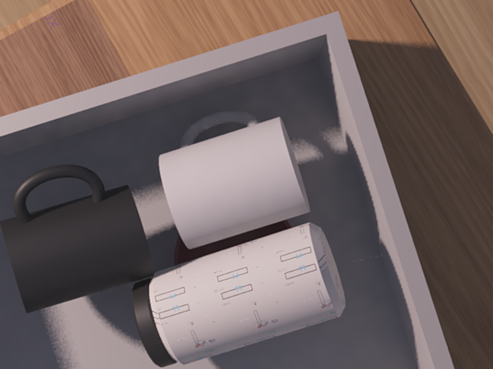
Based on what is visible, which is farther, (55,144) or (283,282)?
(55,144)

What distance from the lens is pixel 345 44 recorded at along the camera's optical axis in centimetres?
96.8

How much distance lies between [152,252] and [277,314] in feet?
0.503

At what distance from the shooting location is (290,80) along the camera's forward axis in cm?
108.4

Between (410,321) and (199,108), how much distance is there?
249 mm

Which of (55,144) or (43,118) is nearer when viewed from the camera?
(43,118)

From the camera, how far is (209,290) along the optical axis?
0.972m

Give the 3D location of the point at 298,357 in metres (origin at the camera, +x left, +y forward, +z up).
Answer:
(-0.043, 1.071, -0.143)

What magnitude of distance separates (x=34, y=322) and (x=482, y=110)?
1.030 m

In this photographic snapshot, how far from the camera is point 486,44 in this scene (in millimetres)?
1933

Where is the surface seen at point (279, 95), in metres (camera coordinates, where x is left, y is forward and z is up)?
(-0.027, 1.083, 0.074)

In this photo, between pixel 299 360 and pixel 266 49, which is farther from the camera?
pixel 299 360

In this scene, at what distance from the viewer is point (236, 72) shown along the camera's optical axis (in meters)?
1.023

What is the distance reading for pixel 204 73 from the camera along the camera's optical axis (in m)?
0.973

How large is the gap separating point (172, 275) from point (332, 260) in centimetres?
12.5

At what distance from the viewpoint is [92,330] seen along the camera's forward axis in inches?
42.21

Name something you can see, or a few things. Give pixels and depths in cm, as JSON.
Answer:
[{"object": "jar", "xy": [238, 297], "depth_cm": 96.6}]

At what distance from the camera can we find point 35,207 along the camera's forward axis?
1.078m
